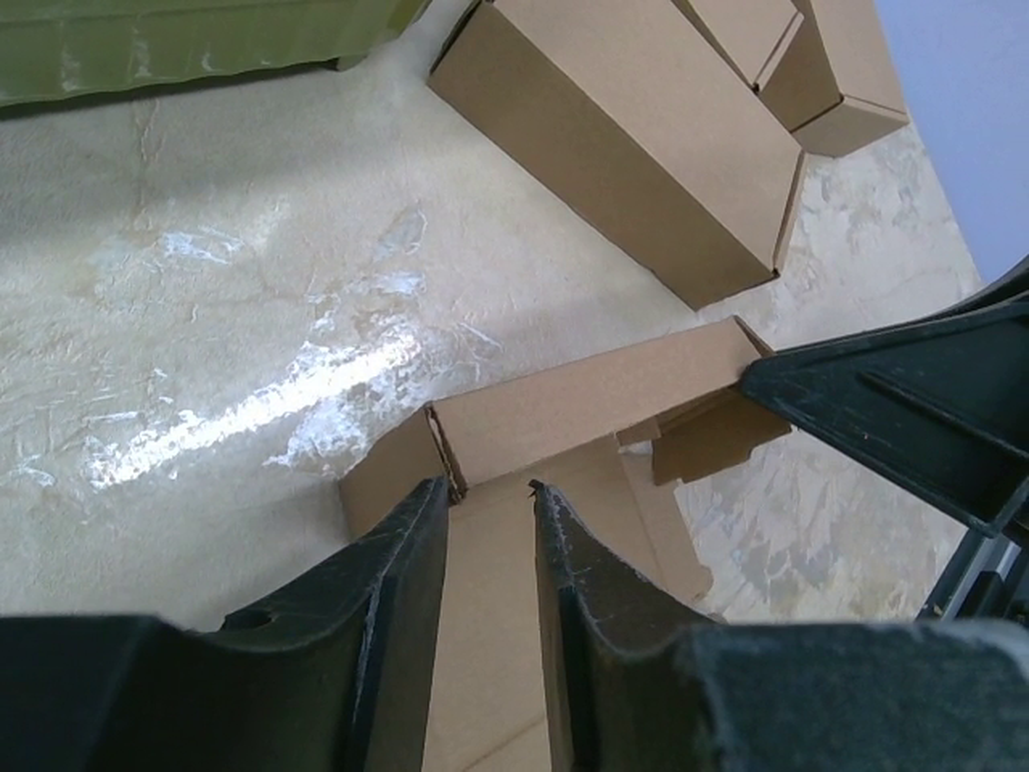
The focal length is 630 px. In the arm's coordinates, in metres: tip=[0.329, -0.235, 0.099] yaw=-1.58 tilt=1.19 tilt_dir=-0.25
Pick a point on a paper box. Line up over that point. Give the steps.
Paper box: at (555, 425)
Going straight down, the gripper lands at: (487, 495)
Offset right in the image: about 0.021 m
Offset up in the image: about 0.019 m
Image right, in the arm's axes = (cos(yaw), sin(yaw)) = (cos(-1.58), sin(-1.58)) = (-0.009, -1.000)
Image up, in the arm's axes = (-sin(yaw), cos(yaw)) = (1.000, -0.009)
Move = offset right * image right + offset up * image up = 0.021 * (-0.009, -1.000) + 0.019 * (1.000, -0.009) = (0.019, -0.021) m
Goal = tip + move = (0.329, -0.235) + (0.019, -0.021) = (0.348, -0.256) m
Distance to move = sqrt(0.019^2 + (-0.021)^2) = 0.028 m
Lined up to begin with (within 0.02 m)? 0.028 >= 0.02, so no
